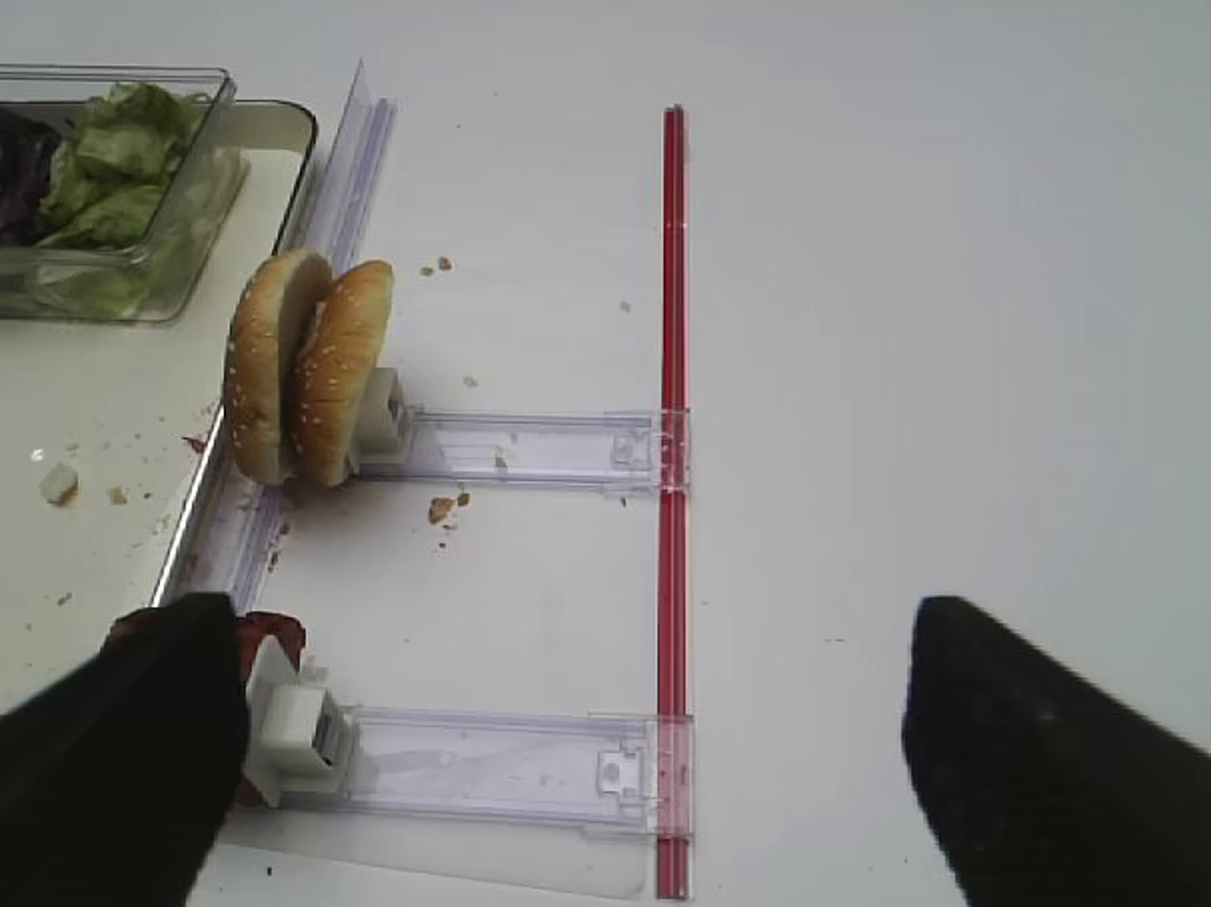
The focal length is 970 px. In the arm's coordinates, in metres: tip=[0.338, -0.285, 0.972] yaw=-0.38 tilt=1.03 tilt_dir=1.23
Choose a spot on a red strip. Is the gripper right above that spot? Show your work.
Red strip: at (674, 500)
Where the gripper would land: below the picture
Offset right in the picture: about 0.026 m
Offset up in the picture: about 0.157 m
Picture right, in the arm's axes = (cos(yaw), sin(yaw)) = (cos(-0.38), sin(-0.38)) = (0.929, -0.371)
Picture up, in the arm's axes = (-sin(yaw), cos(yaw)) = (0.371, 0.929)
Move = offset right * picture right + offset up * picture up = 0.026 * (0.929, -0.371) + 0.157 * (0.371, 0.929) = (0.082, 0.136) m
Goal = tip + move = (0.338, -0.285) + (0.082, 0.136) = (0.420, -0.149) m
Distance to move = sqrt(0.082^2 + 0.136^2) = 0.159 m
Lined up (within 0.02 m)? 0.159 >= 0.02, so no
